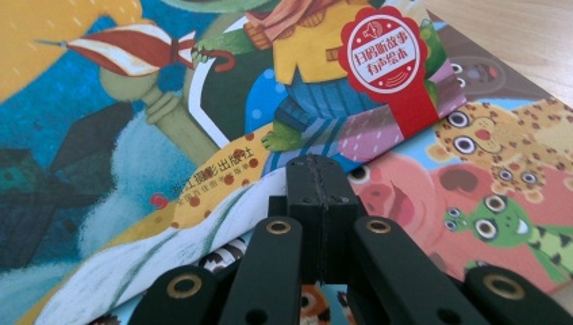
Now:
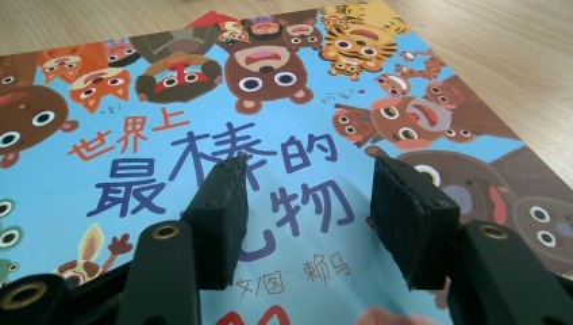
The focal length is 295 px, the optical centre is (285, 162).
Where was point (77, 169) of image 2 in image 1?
hidden
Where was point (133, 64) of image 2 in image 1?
hidden
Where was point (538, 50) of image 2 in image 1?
out of view
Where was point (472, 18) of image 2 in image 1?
out of view
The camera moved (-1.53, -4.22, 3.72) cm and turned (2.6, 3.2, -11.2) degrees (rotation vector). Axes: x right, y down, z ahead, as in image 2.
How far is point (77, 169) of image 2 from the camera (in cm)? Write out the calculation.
In image 1: hidden, so can't triangulate
Depth ~ 12.0 cm
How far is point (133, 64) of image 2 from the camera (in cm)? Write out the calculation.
In image 1: hidden, so can't triangulate
Depth ~ 16.1 cm
